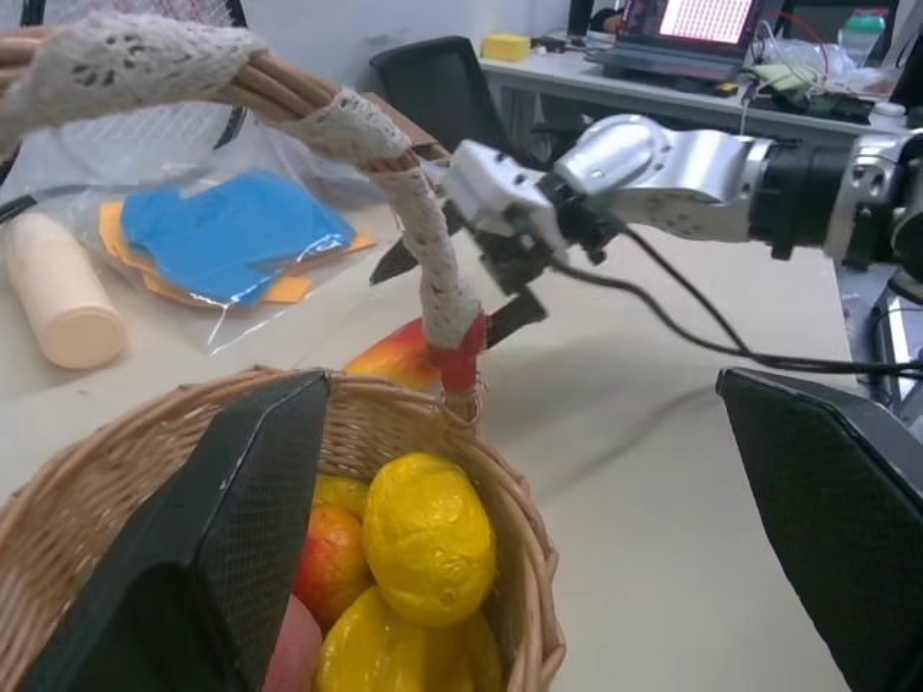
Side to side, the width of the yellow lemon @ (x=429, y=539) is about 46 millimetres.
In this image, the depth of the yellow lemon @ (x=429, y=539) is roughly 199 millimetres.
